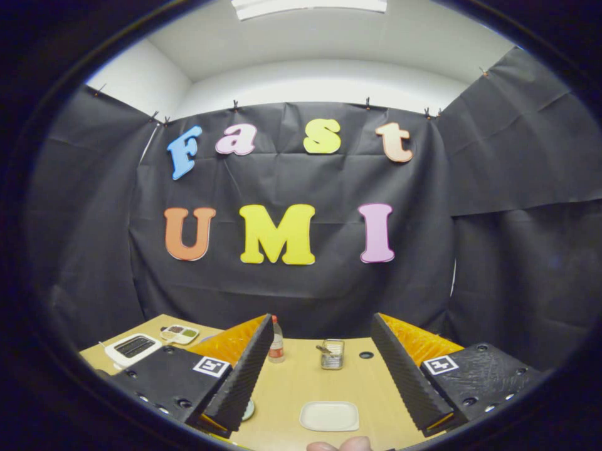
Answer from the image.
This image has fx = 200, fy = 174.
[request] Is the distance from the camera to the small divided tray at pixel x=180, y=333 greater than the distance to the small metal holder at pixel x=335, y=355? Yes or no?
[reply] Yes
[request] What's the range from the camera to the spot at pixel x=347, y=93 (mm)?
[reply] 968 millimetres
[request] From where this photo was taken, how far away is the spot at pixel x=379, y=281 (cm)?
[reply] 89.3 centimetres
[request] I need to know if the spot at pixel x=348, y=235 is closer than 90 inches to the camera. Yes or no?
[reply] Yes
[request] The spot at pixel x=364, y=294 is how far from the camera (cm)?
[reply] 89.2 centimetres
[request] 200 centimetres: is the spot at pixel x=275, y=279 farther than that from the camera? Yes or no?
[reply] No
